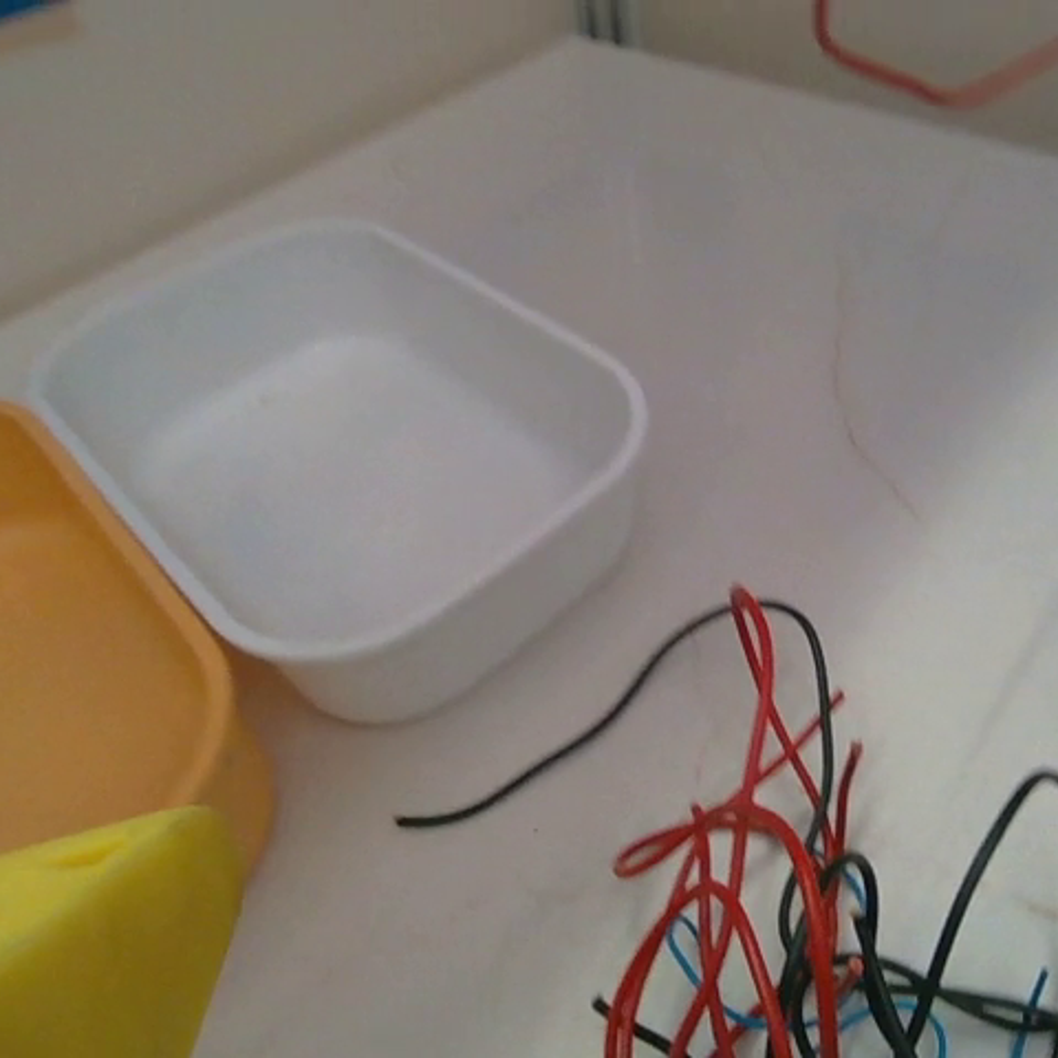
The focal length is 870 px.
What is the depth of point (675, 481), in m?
0.371
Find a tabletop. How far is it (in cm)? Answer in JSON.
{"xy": [1050, 441], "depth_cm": 37.1}
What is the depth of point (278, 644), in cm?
24.7
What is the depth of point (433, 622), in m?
0.253
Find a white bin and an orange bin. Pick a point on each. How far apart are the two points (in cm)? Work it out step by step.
White bin: pixel (366, 463), depth ~ 38.6 cm
Orange bin: pixel (47, 662), depth ~ 32.4 cm
Gap in the image plane ~ 12.8 cm
Depth gap = 38.6 - 32.4 = 6.2 cm
Straight-line distance = sqrt(gap in the image plane**2 + depth gap**2) = sqrt(12.8**2 + 6.2**2) = 14.2 cm
